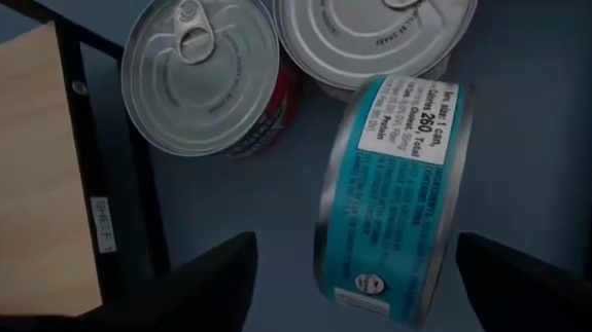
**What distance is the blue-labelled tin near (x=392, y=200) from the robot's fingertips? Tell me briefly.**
The blue-labelled tin near (x=392, y=200) is located 2.4 cm from the end effector's fingertips.

